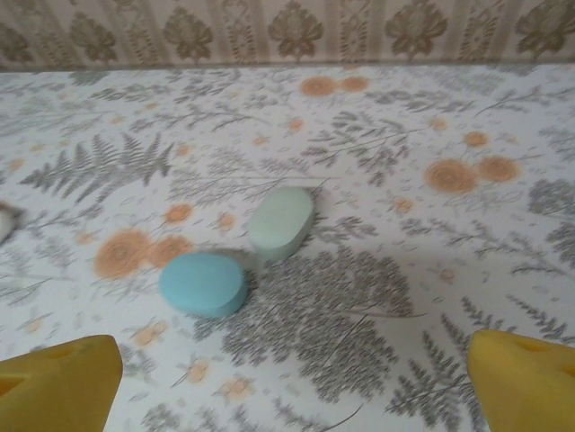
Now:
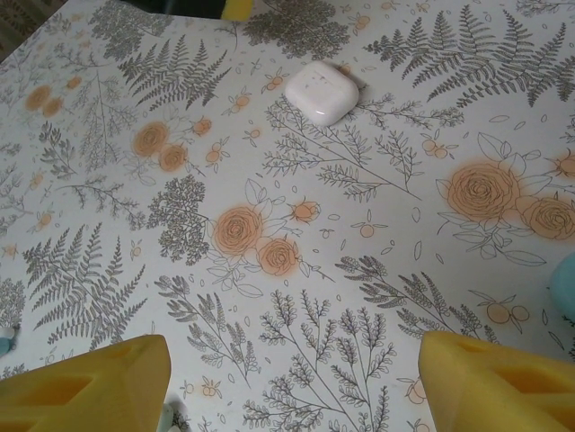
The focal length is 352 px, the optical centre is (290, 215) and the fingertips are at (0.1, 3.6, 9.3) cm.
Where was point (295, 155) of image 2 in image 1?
out of view
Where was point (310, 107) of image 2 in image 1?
out of view
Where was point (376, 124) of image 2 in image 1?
[34, 237]
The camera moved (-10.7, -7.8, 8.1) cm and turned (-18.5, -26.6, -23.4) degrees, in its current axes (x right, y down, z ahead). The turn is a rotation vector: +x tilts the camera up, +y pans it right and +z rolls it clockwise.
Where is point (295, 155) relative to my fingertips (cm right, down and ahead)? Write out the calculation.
In image 1: out of view, so can't triangulate
Estimated depth ≈ 28.2 cm
Right of the camera = (x − centre x) × depth / focal length = (295 − 290) × 28.2 / 352 = 0.4 cm
Down from the camera = (y − centre y) × depth / focal length = (155 − 215) × 28.2 / 352 = -4.8 cm
From the fingertips = (right, down, depth) − fingertips = (0.4, -4.8, 28.2) − (0.1, 3.6, 9.3) = (0.3, -8.4, 18.9) cm
Would the fingertips close on that exact spot? no
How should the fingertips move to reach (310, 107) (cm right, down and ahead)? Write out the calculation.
In image 1: out of view, so can't triangulate
Estimated depth ≈ 27.3 cm
Right of the camera = (x − centre x) × depth / focal length = (310 − 290) × 27.3 / 352 = 1.6 cm
Down from the camera = (y − centre y) × depth / focal length = (107 − 215) × 27.3 / 352 = -8.4 cm
From the fingertips = (right, down, depth) − fingertips = (1.6, -8.4, 27.3) − (0.1, 3.6, 9.3) = (1.5, -12.0, 18.0) cm
Would the fingertips close on that exact spot? no
